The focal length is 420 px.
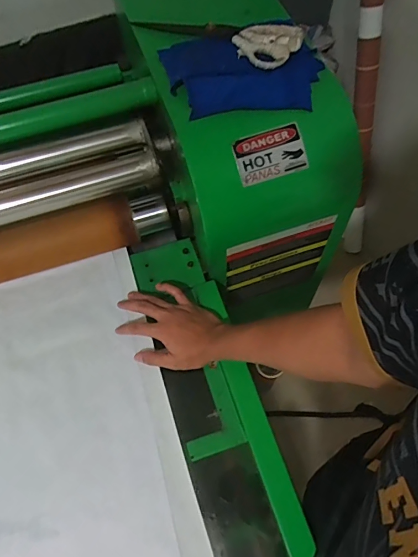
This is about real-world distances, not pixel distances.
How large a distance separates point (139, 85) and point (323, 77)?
28.4cm

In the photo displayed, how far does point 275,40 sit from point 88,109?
12.59 inches

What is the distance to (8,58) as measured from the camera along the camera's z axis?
4.168 ft

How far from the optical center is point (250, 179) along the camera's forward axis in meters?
0.616

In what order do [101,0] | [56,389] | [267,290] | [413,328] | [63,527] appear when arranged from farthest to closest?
[101,0], [267,290], [56,389], [63,527], [413,328]

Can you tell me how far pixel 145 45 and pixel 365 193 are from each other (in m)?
1.053

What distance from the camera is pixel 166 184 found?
729mm

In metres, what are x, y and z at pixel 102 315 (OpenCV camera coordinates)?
(-0.186, 0.065, 0.725)

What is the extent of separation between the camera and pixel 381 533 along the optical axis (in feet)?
0.981

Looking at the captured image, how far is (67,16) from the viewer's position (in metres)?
1.201

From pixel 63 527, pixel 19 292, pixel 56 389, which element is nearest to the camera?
pixel 63 527

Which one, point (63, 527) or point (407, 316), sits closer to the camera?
point (407, 316)

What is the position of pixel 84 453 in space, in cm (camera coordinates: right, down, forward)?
(-18.9, 26.6, 63.1)

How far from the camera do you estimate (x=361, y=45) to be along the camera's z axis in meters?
1.161

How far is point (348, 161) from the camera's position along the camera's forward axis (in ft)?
2.356

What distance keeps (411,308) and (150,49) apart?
0.583m

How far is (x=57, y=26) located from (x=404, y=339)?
4.404ft

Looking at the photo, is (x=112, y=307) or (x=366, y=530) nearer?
(x=366, y=530)

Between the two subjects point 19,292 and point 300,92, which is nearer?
point 300,92

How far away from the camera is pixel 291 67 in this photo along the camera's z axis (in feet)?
2.060

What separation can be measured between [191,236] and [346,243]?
3.469ft

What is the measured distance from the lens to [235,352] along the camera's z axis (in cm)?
61.7

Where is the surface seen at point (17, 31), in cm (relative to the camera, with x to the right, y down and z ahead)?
(-57.3, -74.1, 124.7)
